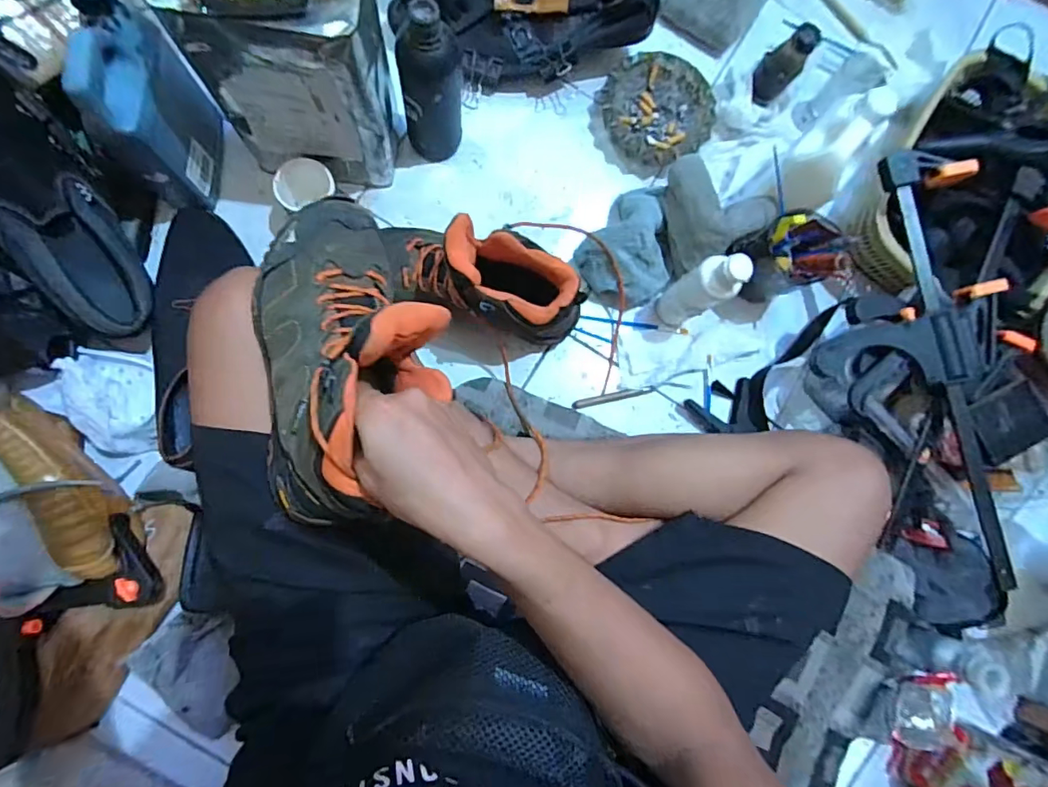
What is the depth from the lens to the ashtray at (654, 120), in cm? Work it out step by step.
Opposite edges: (609, 142), (710, 85)
Actual span across the view ≈ 15.2 cm
Span in the image = √((710 − 609)² + (142 − 85)²) = 116 px
Focal length ≈ 510 px
Distance = focal length × actual span ÷ span in the image = 510 × 15.2 ÷ 116 = 66.8 cm
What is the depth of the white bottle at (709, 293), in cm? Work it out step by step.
Opposite edges: (654, 314), (752, 261)
Actual span across the view ≈ 12.6 cm
Span in the image = √((752 − 654)² + (314 − 261)²) = 111 px
Distance = focal length × actual span ÷ span in the image = 510 × 12.6 ÷ 111 = 57.9 cm
